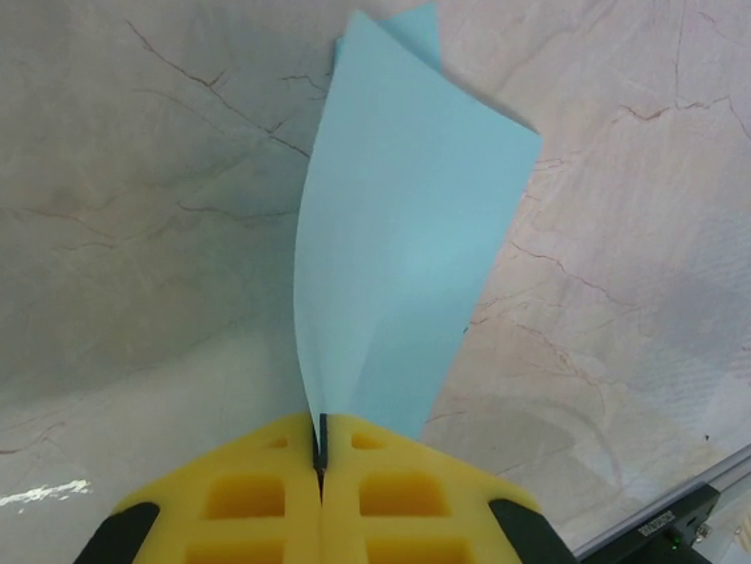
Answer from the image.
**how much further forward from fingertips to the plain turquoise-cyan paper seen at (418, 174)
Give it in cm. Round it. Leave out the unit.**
5

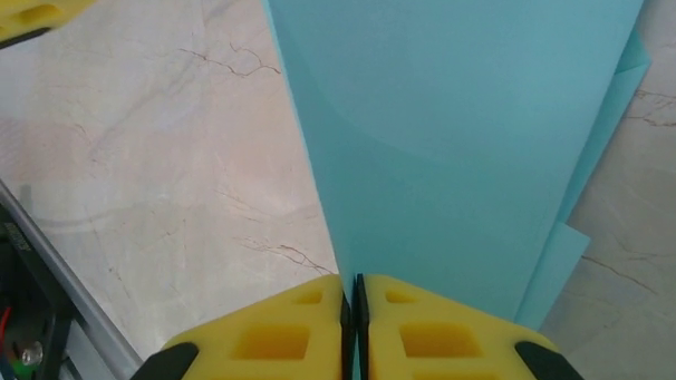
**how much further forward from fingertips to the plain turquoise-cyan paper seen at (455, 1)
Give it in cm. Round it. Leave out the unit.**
6

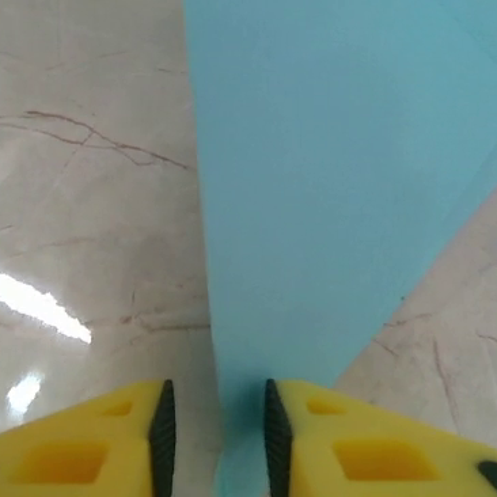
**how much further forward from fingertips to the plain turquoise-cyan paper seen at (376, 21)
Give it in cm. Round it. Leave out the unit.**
3

